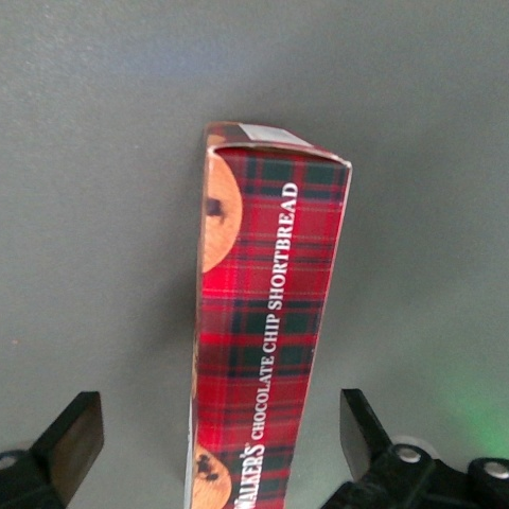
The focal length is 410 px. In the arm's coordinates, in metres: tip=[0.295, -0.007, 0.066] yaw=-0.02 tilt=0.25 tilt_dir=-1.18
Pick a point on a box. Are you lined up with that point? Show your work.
Box: at (274, 191)
Where the gripper would land: (217, 391)
Offset right in the picture ≈ 0.017 m
Offset up in the picture ≈ 0.086 m
Picture right, in the arm's axes = (cos(yaw), sin(yaw)) = (cos(-0.02), sin(-0.02)) = (1.000, -0.020)
Picture up, in the arm's axes = (-sin(yaw), cos(yaw)) = (0.020, 1.000)
Move = offset right · picture right + offset up · picture up = 0.017 · (1.000, -0.020) + 0.086 · (0.020, 1.000) = (0.019, 0.086) m
Goal = tip + move = (0.295, -0.007) + (0.019, 0.086) = (0.314, 0.079) m
Distance to move = √(0.019² + 0.086²) = 0.088 m
Lined up (within 0.02 m)? 0.088 ≥ 0.02, so no
